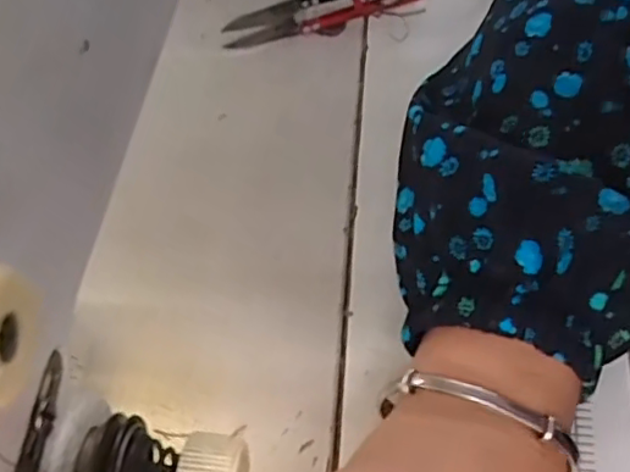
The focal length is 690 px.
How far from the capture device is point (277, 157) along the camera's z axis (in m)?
0.328

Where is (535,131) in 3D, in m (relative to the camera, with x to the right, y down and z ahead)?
(0.076, -0.036, 0.243)

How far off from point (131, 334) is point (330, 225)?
0.322 ft

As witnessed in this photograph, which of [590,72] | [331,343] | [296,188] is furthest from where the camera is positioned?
[296,188]

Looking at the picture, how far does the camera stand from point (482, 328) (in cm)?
22.0

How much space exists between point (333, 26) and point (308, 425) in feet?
0.648

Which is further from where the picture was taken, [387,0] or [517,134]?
[387,0]

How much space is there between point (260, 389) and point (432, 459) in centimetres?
9.6

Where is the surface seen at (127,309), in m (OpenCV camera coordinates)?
(-0.080, 0.031, 0.293)

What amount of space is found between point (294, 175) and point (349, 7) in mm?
93

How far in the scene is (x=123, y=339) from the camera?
286 mm

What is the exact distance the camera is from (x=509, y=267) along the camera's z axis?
0.224m

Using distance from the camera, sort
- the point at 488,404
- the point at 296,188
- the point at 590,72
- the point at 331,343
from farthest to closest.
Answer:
the point at 296,188, the point at 331,343, the point at 590,72, the point at 488,404

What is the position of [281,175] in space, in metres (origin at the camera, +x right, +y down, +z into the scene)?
(-0.016, -0.028, 0.325)

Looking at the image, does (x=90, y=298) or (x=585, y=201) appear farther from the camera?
(x=90, y=298)

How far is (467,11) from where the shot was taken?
36.9cm

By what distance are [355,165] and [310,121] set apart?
33 millimetres

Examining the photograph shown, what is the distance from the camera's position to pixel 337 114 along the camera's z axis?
0.334 metres

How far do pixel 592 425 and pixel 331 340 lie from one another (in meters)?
0.102

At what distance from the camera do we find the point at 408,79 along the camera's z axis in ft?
1.121

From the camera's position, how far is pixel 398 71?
0.342 metres

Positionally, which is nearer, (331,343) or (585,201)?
(585,201)

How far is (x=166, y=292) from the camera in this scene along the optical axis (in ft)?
0.976
